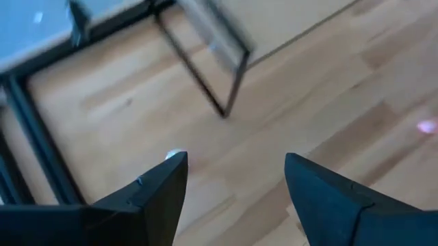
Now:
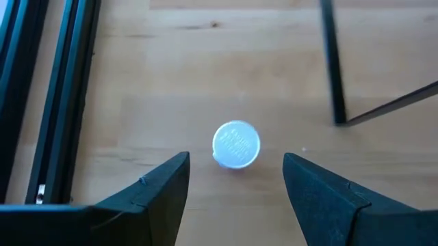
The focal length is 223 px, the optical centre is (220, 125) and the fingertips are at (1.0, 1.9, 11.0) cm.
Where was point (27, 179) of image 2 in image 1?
out of view
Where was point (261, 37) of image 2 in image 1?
[160, 95]
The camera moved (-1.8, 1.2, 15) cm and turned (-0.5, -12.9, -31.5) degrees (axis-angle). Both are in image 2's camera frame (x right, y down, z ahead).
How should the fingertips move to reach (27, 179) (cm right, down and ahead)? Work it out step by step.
Same point in image 1: out of view, so can't triangulate
Depth ~ 18.7 cm
Right of the camera ~ -16.5 cm
Down from the camera ~ 4.6 cm
From the fingertips = (right, down, depth) - fingertips = (-16.5, 4.6, 18.7) - (1.0, 1.9, 11.0) = (-17.5, 2.7, 7.7) cm
Would closing now pinch that exact spot? no
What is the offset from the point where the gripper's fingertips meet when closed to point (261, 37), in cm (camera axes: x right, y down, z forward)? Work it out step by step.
Same point in image 1: (160, 95)
Lens distortion: small
With the camera's turn undone = (160, 95) rotated by (0.5, 12.9, 31.5) degrees = (233, 81)
Parallax in y = 81 - 37 = 44 px
Pixels from centre = 81 - 125 = -44 px
Depth = (focal length * move down - pixels from centre * move ahead) / parallax = (223 * 1.2 - (-44) * 15) / 44 = (267.6 - (-660)) / 44 = 927.6 / 44 = 21.1 cm
Right of the camera = (x - centre x) * depth / focal length = (261 - 220) * 21.1 / 223 = 3.9 cm
Down from the camera = (y - centre y) * depth / focal length = (37 - 125) * 21.1 / 223 = -8.3 cm
From the fingertips = (right, down, depth) - fingertips = (3.9, -8.3, 21.1) - (1.0, 1.9, 11.0) = (2.9, -10.2, 10.1) cm
Would closing now pinch that exact spot? no
